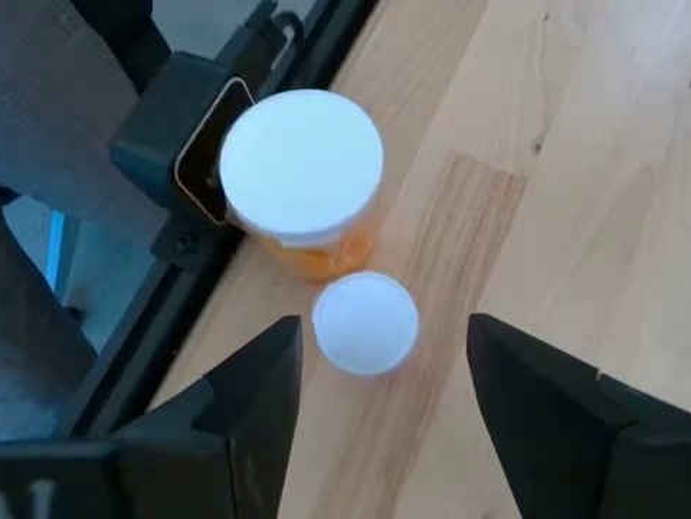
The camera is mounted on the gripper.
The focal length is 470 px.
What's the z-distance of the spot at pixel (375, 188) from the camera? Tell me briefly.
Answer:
12.5 cm or so.
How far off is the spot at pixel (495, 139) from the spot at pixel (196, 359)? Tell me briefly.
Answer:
Best guess: 15.6 cm.
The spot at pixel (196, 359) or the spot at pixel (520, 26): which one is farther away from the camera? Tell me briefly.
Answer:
Looks like the spot at pixel (520, 26).
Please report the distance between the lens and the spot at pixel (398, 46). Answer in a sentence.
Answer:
The depth is 22.0 cm.
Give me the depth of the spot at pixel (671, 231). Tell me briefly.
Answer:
Close to 18.1 cm.
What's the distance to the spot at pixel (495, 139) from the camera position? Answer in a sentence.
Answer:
It's 20.0 cm away.
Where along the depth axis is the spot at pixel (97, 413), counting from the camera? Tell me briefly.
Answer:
Approximately 18.1 cm.
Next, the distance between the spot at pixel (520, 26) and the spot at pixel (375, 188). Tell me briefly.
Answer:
Approximately 14.9 cm.
